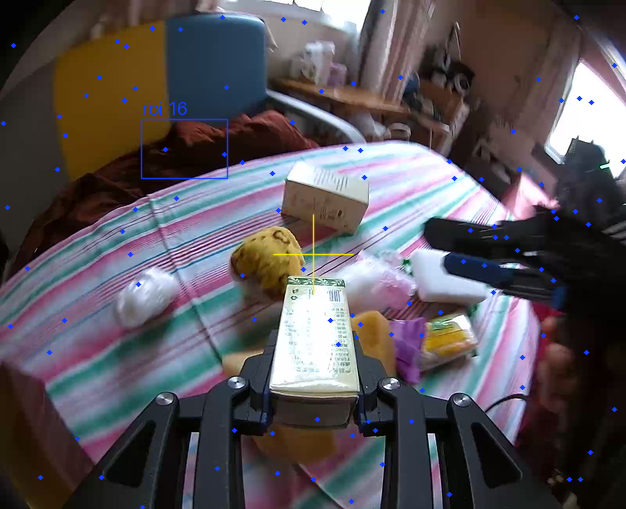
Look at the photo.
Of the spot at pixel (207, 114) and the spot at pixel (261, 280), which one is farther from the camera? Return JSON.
{"result": "spot at pixel (207, 114)"}
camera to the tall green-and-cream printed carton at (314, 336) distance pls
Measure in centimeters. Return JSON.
{"result_cm": 9.2}
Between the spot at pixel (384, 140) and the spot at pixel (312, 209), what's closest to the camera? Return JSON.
{"result": "spot at pixel (312, 209)"}
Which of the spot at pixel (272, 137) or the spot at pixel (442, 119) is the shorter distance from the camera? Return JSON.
{"result": "spot at pixel (272, 137)"}
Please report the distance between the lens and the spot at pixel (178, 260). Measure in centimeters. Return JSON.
{"result_cm": 21.9}
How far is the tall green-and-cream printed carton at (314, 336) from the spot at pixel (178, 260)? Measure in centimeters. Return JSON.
{"result_cm": 19.1}
